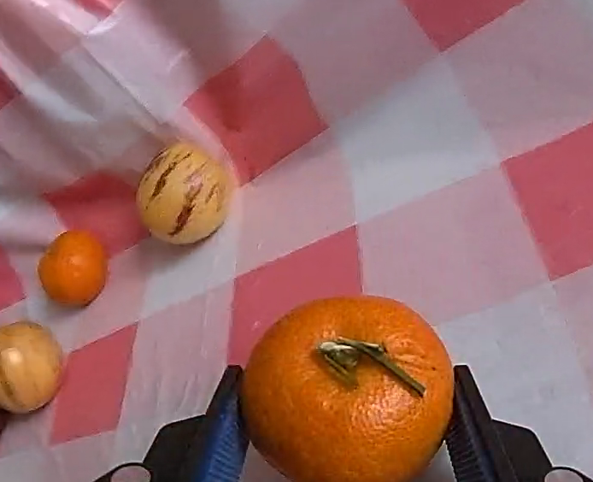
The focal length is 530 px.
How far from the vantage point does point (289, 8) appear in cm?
19.7

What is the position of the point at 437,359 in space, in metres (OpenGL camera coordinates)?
(0.028, -0.024, -0.100)

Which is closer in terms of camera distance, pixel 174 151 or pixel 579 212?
pixel 579 212

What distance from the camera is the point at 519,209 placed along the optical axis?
153 millimetres

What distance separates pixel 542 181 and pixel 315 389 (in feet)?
0.348

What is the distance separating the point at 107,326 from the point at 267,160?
112 mm

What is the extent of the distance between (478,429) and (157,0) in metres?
0.194

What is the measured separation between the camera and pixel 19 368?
21.8 cm

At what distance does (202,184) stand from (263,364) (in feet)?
0.431

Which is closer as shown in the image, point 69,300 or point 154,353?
point 154,353

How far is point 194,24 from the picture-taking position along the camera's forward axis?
20.5 cm

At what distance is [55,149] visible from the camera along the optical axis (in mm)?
240

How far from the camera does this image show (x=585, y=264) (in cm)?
12.7

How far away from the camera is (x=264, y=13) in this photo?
199 millimetres

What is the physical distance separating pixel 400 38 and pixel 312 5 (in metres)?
0.037

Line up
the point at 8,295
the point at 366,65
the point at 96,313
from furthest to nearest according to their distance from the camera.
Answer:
the point at 8,295
the point at 96,313
the point at 366,65

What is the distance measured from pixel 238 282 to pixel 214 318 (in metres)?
0.017

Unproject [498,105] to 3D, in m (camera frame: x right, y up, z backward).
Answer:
(0.073, 0.050, -0.177)

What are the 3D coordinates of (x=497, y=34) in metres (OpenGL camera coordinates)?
(0.074, 0.078, -0.177)

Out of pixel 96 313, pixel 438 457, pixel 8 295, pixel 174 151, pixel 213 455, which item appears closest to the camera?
pixel 213 455

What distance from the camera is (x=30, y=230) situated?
284mm

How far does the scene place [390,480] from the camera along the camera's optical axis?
92 millimetres

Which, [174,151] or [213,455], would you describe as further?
[174,151]
